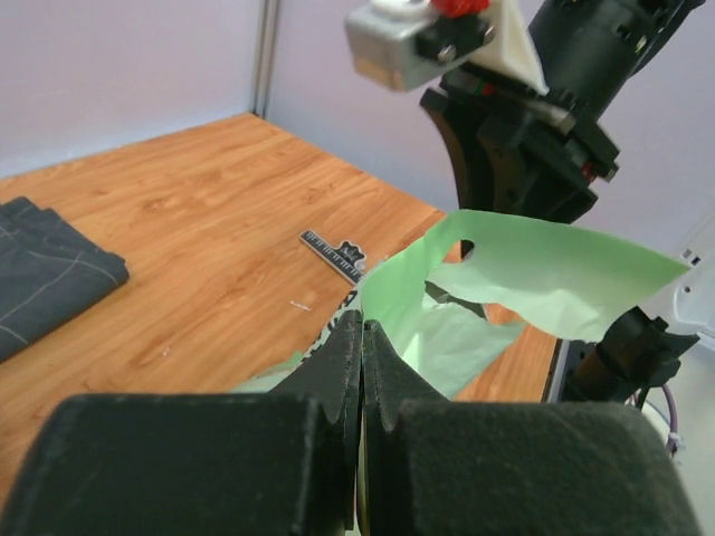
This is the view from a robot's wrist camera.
Q1. Along the viewing direction, how far away is the point at (584, 79) in centimeters? Leave out the unit.
A1. 19.8

Q2. Find the depth of the point at (205, 237). Give it in centimeters. Leave out the unit.
A2. 56.9

Q3. From where this photo was taken, how far away is the point at (129, 294) in centimeters? Leave out the unit.
A3. 46.5

Q4. What's the length of the vector from the point at (640, 150) to the point at (114, 114) in centimeters? Leave out the unit.
A4. 80.4

Q5. Please verify whether the lens is less than 2.1 cm from the point at (532, 409). Write 1 for yes and 0 for no.
A5. 0

Q6. How far is the point at (532, 409) to the point at (129, 294) in centimeters? Leave out the unit.
A6. 50.7

Q7. Checking: how far is the point at (114, 114) from my camera right now in centimeters? Leave out the unit.
A7. 66.5

Q8. If I'm looking through this camera, how far away is the point at (638, 181) in centimeters? Leave out the unit.
A8. 67.2

